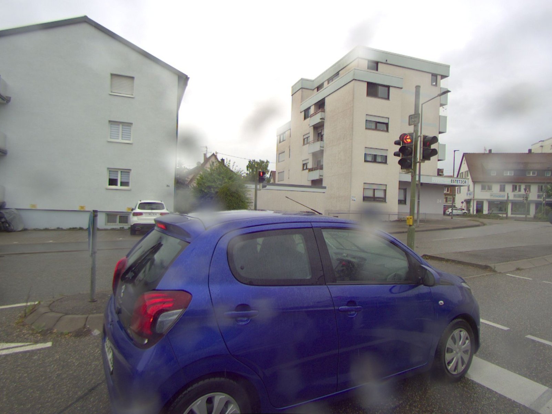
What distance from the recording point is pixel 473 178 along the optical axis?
68621 millimetres

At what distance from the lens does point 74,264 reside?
18.6m

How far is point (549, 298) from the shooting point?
12.9m

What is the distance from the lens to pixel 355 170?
29.6 meters

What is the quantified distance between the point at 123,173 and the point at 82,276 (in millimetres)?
6084

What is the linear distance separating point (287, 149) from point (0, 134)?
34513mm

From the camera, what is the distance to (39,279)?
18.0 m

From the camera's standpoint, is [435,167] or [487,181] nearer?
[435,167]

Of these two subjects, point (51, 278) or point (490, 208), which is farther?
point (490, 208)

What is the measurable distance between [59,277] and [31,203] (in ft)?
13.6

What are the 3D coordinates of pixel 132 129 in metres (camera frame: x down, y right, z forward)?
(-4.38, -8.43, 19.79)

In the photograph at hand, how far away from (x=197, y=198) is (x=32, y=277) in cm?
973

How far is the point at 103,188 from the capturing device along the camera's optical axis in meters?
19.2

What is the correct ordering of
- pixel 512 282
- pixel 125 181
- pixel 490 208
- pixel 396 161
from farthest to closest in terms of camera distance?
pixel 490 208 > pixel 125 181 > pixel 396 161 > pixel 512 282

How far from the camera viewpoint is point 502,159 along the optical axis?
71.0 metres

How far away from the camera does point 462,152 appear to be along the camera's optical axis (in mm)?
73759

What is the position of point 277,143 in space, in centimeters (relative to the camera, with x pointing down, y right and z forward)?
(-931, 25, 5134)

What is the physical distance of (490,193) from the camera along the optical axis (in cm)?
6860

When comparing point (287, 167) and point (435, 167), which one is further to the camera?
point (287, 167)

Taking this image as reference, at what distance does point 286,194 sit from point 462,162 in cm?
6686

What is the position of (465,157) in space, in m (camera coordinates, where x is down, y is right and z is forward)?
(-10.06, 39.91, 72.78)

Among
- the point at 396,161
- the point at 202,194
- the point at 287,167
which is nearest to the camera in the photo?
the point at 396,161

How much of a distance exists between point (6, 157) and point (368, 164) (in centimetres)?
2569
